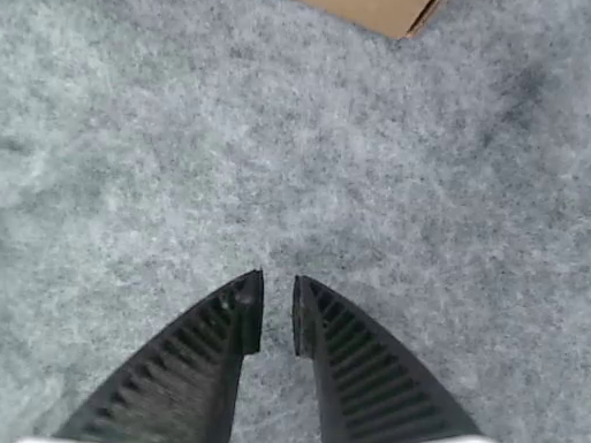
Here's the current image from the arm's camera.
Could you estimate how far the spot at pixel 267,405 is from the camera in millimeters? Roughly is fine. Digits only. 142
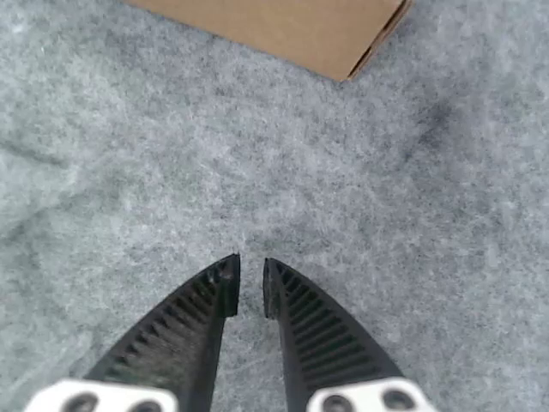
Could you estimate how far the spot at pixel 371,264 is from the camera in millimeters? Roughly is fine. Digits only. 147
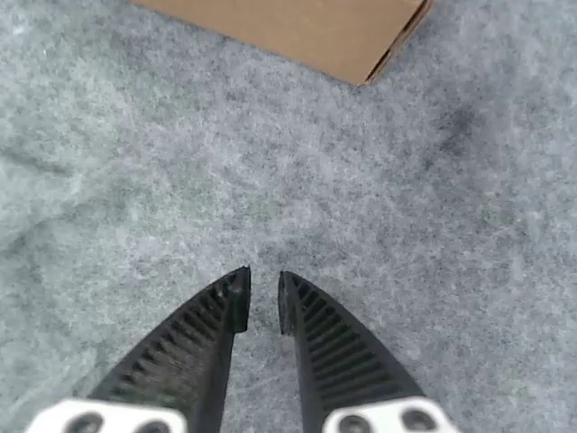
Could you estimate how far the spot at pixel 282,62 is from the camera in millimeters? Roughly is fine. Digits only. 149
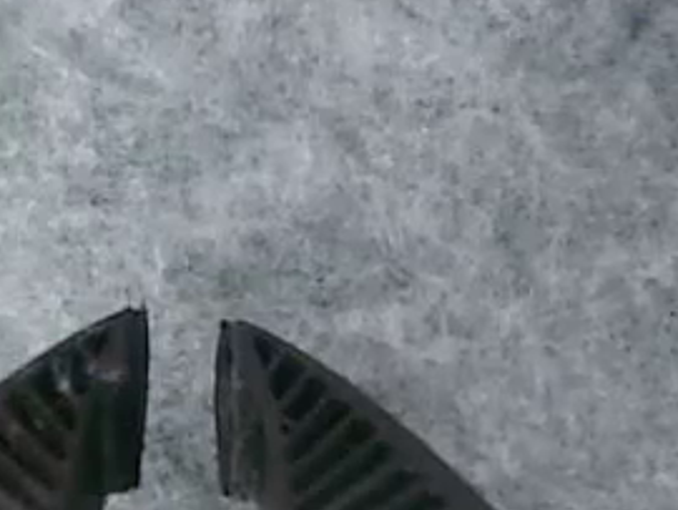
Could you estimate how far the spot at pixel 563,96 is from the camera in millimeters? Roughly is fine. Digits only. 151
